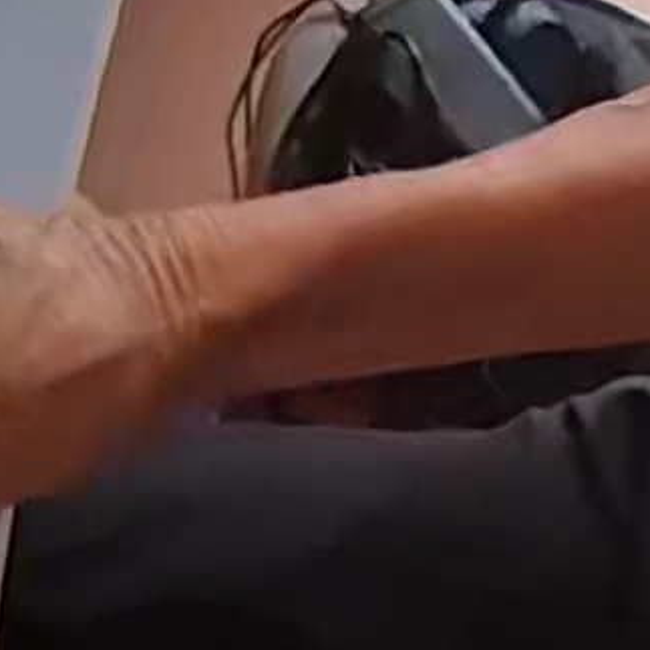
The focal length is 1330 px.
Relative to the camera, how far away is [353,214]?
0.845 ft

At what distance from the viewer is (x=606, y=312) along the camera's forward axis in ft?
0.935

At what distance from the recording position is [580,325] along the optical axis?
0.935 feet

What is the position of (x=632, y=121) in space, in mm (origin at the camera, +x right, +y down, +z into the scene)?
(64, -41, 284)

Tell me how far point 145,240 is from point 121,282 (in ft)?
0.043

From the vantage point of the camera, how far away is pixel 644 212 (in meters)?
0.274

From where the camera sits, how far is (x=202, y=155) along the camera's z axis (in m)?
1.942

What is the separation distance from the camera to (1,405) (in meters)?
0.213

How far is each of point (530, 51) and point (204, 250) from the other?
0.608 m

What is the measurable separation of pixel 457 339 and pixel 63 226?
0.086m

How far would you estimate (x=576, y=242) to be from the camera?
27.4 centimetres

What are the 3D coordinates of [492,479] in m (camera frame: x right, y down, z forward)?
(0.051, 0.048, 0.407)

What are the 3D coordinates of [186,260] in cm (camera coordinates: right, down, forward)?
(-2.5, -1.1, 23.9)

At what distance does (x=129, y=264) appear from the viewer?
236 millimetres

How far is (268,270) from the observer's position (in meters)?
0.246
